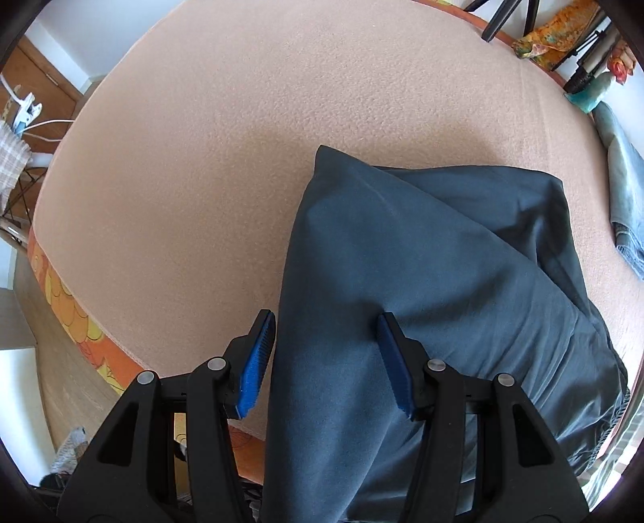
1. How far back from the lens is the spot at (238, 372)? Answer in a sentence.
It's about 0.072 m away.
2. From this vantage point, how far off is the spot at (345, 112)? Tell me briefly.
Around 0.171 m.
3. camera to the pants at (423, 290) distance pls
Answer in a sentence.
Its depth is about 0.125 m.
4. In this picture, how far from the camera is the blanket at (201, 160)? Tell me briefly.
0.164 m.
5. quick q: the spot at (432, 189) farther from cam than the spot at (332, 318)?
yes
